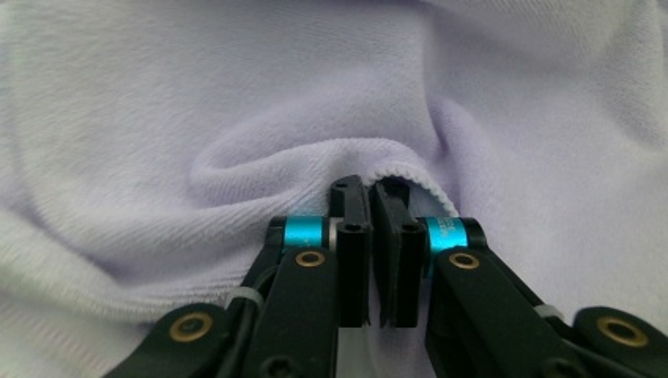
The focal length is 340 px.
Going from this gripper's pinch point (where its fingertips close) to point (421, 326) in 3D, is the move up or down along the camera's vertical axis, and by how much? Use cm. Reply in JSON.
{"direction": "down", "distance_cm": 2.8}

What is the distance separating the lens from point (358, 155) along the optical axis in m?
0.117

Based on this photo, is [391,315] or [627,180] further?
[627,180]

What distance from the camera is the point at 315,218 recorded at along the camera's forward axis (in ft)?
0.295

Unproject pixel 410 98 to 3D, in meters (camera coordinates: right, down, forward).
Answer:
(0.029, -0.035, 0.130)

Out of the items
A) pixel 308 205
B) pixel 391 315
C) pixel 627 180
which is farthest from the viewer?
pixel 627 180

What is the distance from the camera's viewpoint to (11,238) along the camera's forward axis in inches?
3.62

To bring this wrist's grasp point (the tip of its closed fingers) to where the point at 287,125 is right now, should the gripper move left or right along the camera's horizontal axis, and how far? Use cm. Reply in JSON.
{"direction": "left", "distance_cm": 2.7}

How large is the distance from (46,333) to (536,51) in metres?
0.199

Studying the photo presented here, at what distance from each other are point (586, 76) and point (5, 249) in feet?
0.716

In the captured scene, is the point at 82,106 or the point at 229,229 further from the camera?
the point at 82,106

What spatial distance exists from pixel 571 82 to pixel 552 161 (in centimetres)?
4.5

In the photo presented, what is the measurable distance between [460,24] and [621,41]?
0.074 metres

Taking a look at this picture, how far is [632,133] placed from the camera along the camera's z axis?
0.141m

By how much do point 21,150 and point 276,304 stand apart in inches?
4.22

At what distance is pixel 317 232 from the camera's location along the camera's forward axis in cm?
8.6

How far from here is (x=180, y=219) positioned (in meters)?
0.098

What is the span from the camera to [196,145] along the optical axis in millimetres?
124

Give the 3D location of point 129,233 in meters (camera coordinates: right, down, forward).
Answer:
(-0.058, 0.013, 0.097)

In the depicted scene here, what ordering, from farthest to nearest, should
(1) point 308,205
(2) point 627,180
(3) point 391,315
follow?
(2) point 627,180, (1) point 308,205, (3) point 391,315

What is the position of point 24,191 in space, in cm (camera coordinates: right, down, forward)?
(-9.3, 0.1, 10.2)

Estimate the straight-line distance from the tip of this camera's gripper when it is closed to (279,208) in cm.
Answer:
2.8

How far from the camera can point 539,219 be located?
117mm

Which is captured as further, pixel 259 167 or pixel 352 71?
pixel 352 71

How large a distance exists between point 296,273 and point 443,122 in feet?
0.320

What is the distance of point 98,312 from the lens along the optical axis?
0.089 metres

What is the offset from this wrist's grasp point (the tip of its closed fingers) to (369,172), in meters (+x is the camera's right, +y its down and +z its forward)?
(0.002, -0.013, 0.001)
